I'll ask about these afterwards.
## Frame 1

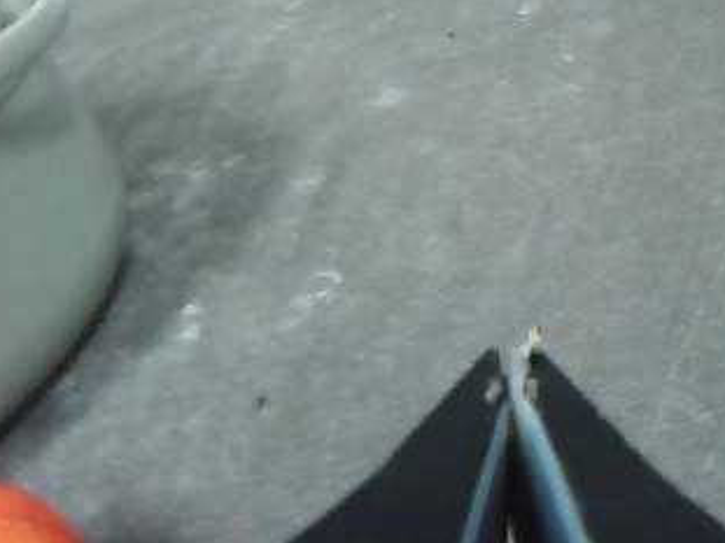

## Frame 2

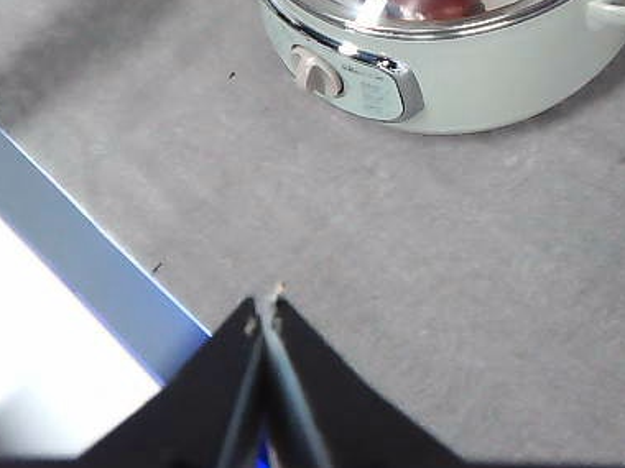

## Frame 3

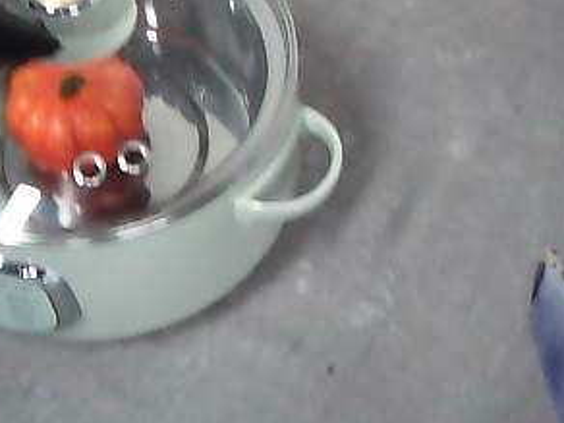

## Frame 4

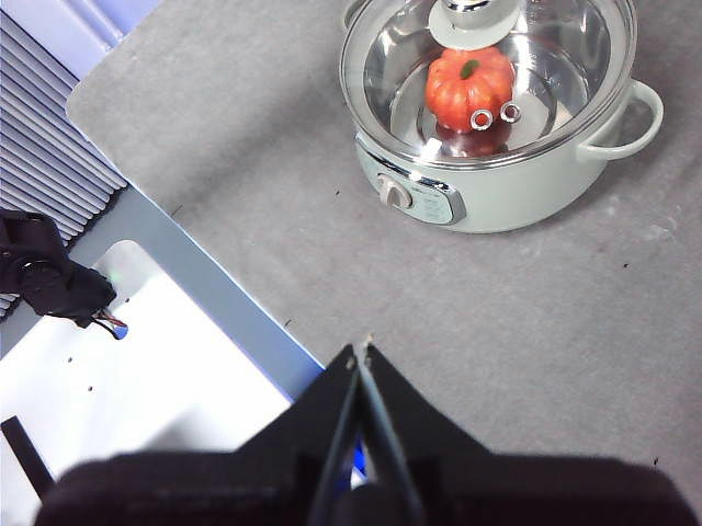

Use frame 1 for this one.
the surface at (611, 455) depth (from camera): 0.099 m
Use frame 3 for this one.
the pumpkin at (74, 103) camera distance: 0.483 m
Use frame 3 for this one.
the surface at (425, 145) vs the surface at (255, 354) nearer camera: the surface at (255, 354)
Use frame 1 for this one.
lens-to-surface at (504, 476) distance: 0.115 m
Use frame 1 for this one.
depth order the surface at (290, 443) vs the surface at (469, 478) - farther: the surface at (290, 443)
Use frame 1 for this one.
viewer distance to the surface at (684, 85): 0.394 m
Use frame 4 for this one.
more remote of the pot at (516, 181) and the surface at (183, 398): the surface at (183, 398)
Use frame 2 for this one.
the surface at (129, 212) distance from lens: 0.535 m
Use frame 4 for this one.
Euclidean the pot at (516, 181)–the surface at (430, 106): 0.133 m
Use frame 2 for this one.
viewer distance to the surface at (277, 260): 0.502 m
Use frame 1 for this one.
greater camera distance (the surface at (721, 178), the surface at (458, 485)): the surface at (721, 178)
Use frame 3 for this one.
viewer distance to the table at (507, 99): 0.628 m
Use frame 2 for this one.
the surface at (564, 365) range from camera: 0.445 m
